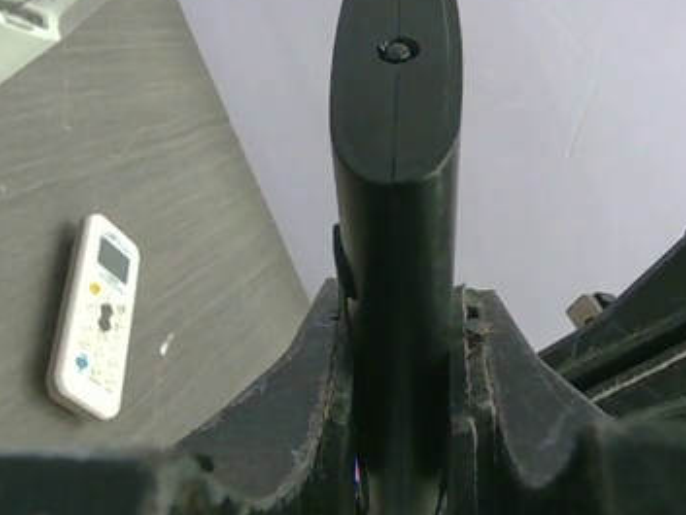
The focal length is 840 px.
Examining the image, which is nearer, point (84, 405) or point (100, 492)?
point (100, 492)

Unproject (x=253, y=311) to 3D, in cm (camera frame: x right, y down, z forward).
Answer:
(-7.8, 4.7, 77.5)

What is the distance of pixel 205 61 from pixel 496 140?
1.017 feet

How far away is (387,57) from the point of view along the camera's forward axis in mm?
92

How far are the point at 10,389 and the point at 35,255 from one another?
91 mm

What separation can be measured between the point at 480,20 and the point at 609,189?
216mm

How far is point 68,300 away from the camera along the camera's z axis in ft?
1.685

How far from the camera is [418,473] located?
12.7cm

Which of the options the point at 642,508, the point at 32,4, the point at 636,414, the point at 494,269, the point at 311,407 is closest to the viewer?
the point at 642,508

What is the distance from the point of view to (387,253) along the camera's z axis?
93mm

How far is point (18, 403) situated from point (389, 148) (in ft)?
1.432

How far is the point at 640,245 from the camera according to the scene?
835mm

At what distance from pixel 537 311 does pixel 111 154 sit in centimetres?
46.3

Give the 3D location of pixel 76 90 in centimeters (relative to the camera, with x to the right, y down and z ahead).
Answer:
(-19.4, -12.4, 63.2)

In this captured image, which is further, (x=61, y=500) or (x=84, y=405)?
(x=84, y=405)

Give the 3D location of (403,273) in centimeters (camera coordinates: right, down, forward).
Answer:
(0.7, 0.2, 9.5)

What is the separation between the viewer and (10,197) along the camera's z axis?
1.722 feet

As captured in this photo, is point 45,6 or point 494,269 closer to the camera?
point 45,6

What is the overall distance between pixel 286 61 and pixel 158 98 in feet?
0.598

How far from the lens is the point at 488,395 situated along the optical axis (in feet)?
0.298

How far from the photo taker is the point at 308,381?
0.097m

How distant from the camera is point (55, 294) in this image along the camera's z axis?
53.2 cm

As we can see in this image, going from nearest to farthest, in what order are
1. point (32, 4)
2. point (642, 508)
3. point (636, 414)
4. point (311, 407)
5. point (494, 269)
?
1. point (642, 508)
2. point (311, 407)
3. point (636, 414)
4. point (32, 4)
5. point (494, 269)
